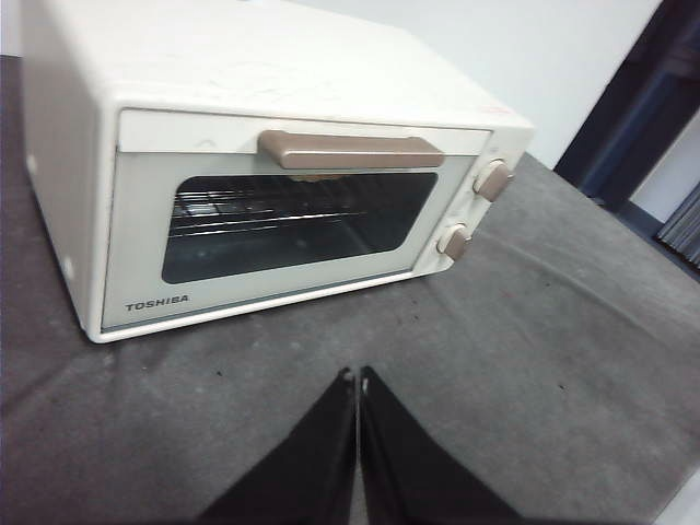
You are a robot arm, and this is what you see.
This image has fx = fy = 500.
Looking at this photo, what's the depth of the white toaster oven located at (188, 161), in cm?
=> roughly 27.2 cm
